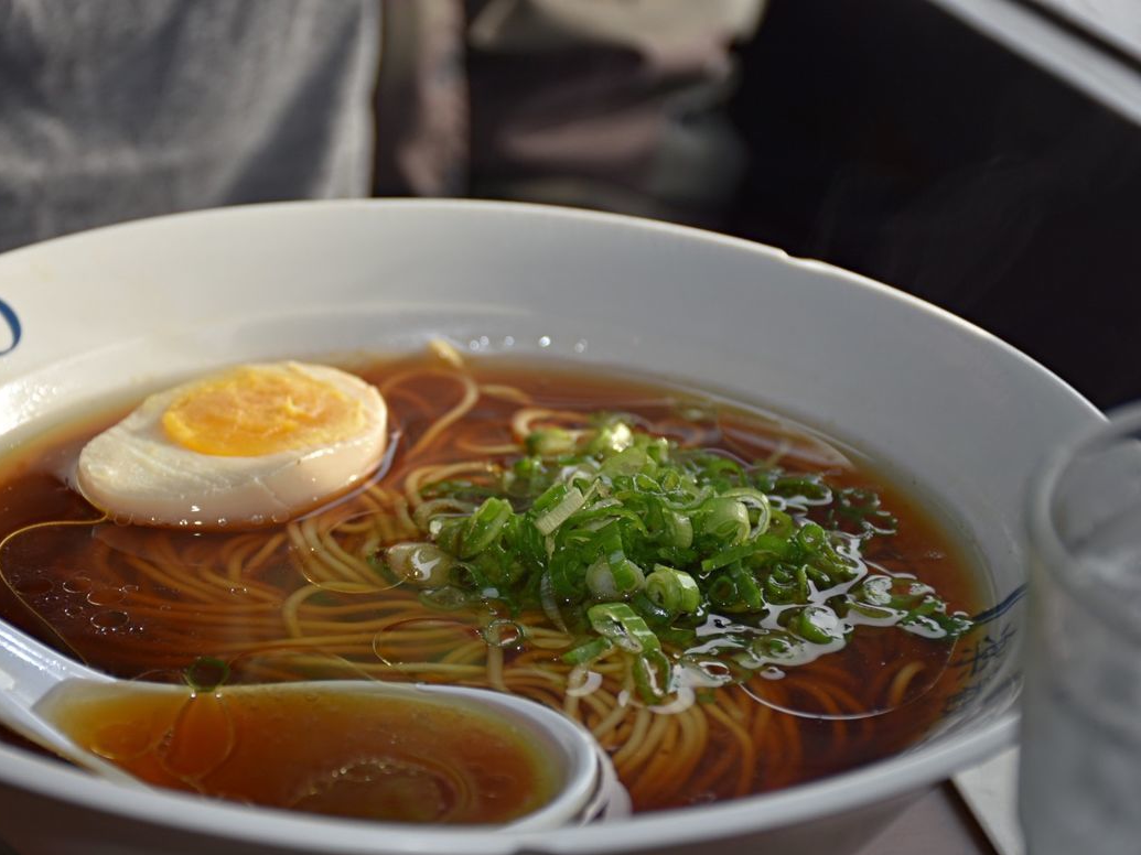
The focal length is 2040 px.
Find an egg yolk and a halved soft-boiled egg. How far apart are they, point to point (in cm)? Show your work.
Egg yolk: at (260, 412), depth ~ 35.1 cm
Halved soft-boiled egg: at (238, 446), depth ~ 34.5 cm
Offset in the image plane ~ 0.7 cm
Depth offset = 35.1 - 34.5 = 0.6 cm
Straight-line distance = sqrt(offset in the image plane**2 + depth offset**2) = sqrt(0.7**2 + 0.6**2) = 0.9 cm
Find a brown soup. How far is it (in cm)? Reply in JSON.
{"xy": [411, 639], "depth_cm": 30.3}
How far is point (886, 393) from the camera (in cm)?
33.6
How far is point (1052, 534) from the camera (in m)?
0.20
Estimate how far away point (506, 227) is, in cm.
37.3
